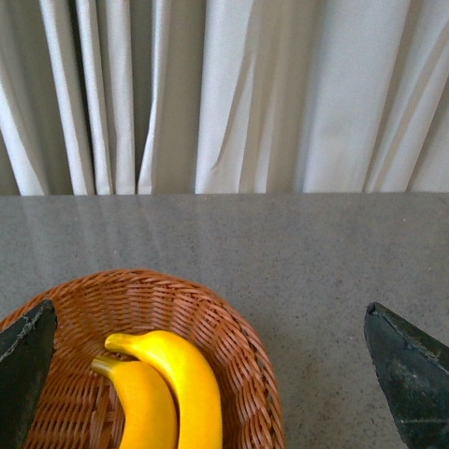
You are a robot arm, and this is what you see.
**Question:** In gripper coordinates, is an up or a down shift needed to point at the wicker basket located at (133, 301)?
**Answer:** down

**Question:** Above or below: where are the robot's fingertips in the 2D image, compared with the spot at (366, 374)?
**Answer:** above

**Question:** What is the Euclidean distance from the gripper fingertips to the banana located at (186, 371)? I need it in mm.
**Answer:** roughly 214 millimeters

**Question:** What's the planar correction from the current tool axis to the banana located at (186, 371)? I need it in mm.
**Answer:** 3 millimeters left / 176 millimeters down

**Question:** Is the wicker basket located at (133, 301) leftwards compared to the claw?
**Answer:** yes

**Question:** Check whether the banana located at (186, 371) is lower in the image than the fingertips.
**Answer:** yes

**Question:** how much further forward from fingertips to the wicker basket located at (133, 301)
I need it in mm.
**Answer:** roughly 209 millimeters

